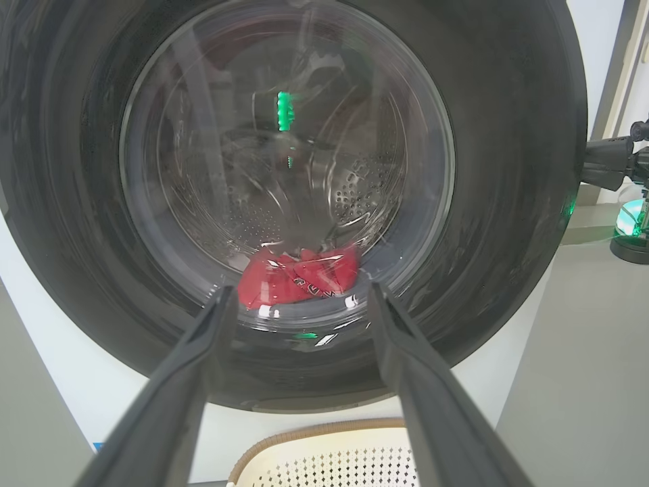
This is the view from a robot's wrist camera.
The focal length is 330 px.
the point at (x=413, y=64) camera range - 294 mm
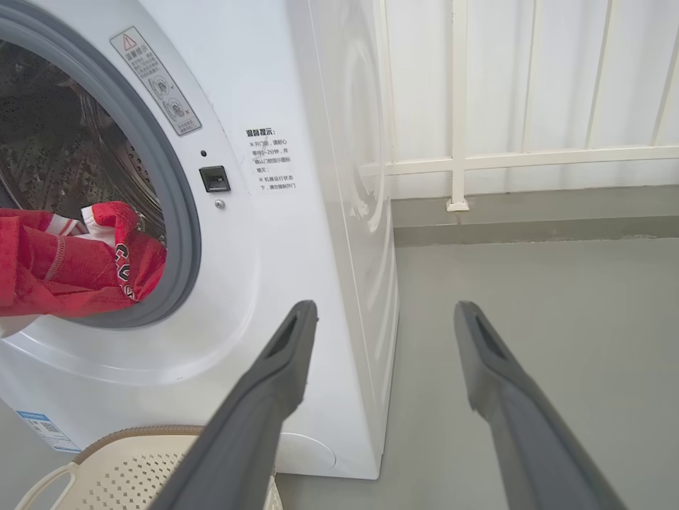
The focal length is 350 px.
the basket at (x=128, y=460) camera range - 510 mm
